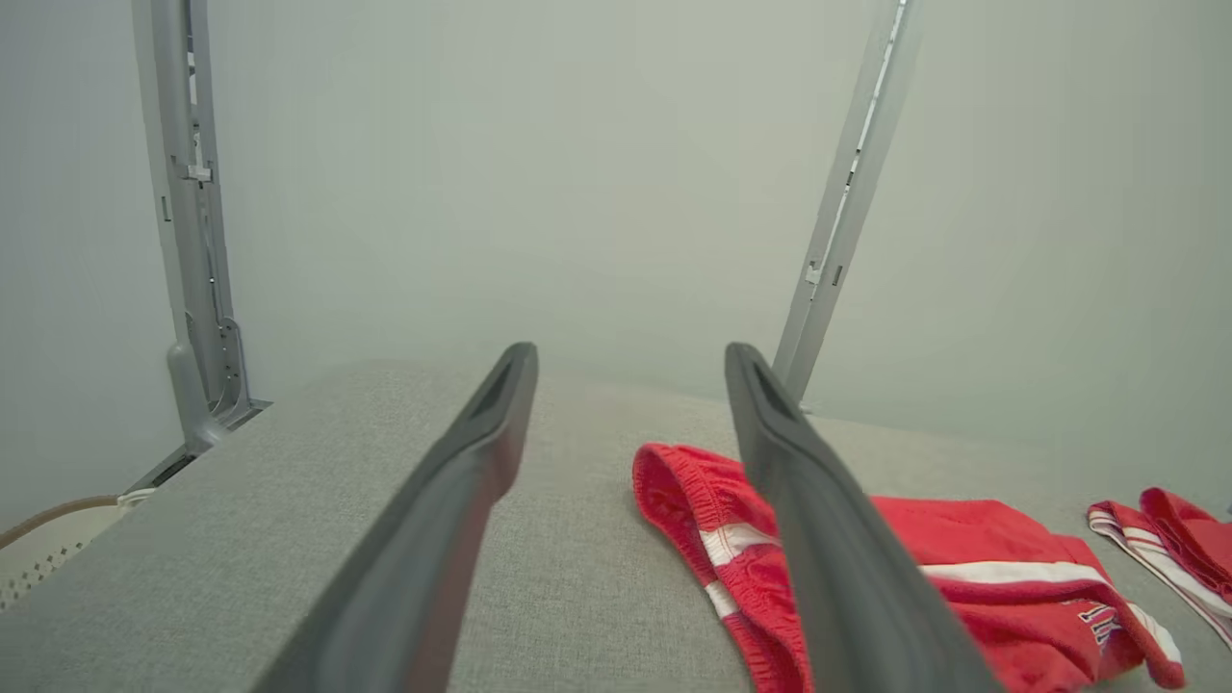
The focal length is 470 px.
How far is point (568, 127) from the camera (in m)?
0.708
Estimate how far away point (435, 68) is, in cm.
67.8
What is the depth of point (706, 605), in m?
0.278
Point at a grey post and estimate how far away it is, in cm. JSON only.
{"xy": [891, 49], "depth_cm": 66.1}
